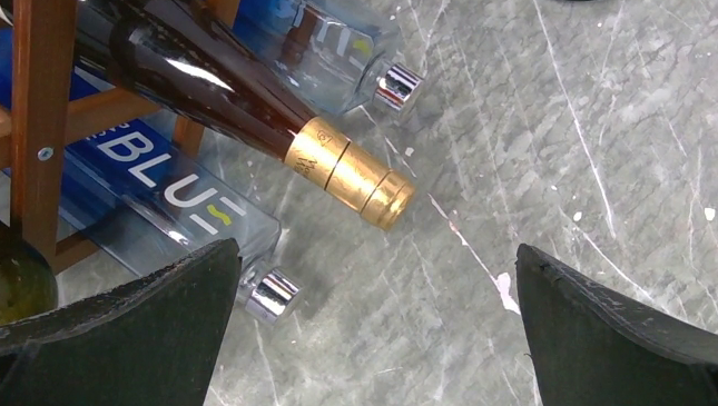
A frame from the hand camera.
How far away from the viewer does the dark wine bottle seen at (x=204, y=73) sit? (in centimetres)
24.1cm.
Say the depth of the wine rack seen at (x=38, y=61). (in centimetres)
20.6cm.
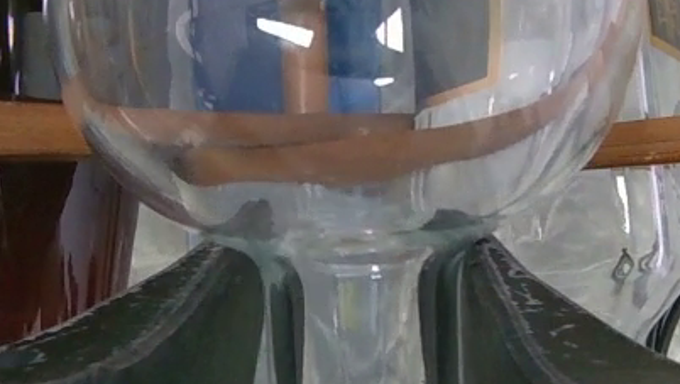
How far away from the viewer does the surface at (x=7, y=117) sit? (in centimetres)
12.1cm.
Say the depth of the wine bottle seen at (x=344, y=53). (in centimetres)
10.6cm.
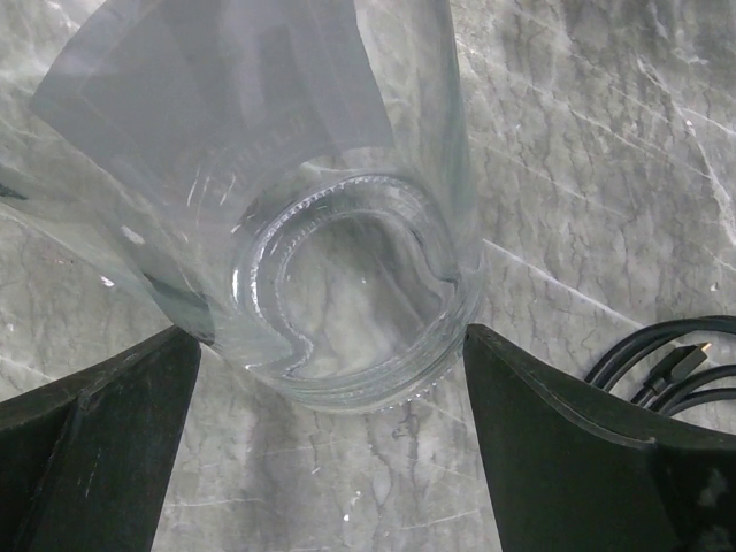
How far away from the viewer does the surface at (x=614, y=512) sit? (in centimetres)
6.6cm.
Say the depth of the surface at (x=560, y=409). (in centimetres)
8.4cm.
